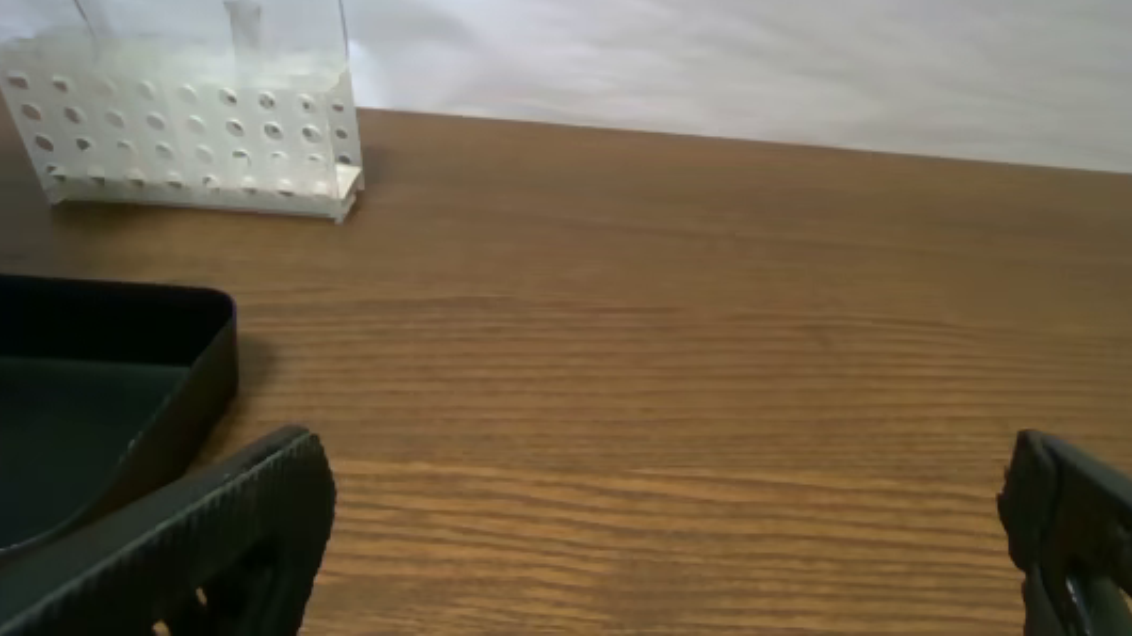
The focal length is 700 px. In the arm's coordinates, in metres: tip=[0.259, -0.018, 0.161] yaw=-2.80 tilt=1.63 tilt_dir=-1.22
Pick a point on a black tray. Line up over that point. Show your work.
Black tray: pixel (109, 355)
Spot straight below the gripper: below the picture
Gap right in the picture ≈ -0.257 m
Gap up in the picture ≈ 0.164 m
Picture right, in the arm's axes = (cos(yaw), sin(yaw)) = (cos(-2.80), sin(-2.80)) = (-0.942, -0.335)
Picture up, in the arm's axes = (-sin(yaw), cos(yaw)) = (0.335, -0.942)
Move = gap right * picture right + gap up * picture up = -0.257 * (-0.942, -0.335) + 0.164 * (0.335, -0.942) = (0.297, -0.068) m
Goal = tip + move = (0.259, -0.018) + (0.297, -0.068) = (0.556, -0.086) m
Length of the move = sqrt(0.297^2 + (-0.068)^2) = 0.305 m
Lined up to begin with (within 0.02 m)? 0.305 >= 0.02, so no
